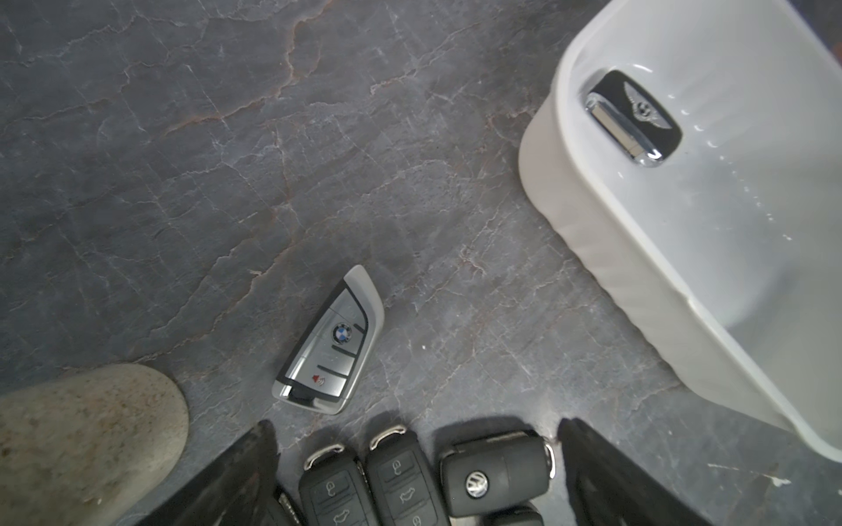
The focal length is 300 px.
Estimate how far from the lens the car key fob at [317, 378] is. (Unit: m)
0.157

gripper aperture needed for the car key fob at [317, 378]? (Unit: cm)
3.6

